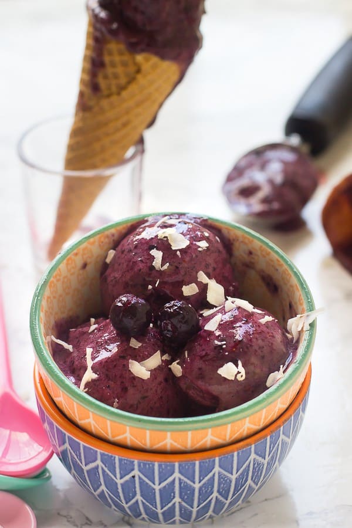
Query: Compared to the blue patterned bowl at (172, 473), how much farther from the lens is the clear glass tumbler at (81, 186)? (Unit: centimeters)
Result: 17.1
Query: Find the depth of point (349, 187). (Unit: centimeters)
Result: 59.9
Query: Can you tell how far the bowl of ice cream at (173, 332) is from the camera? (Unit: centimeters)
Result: 41.5
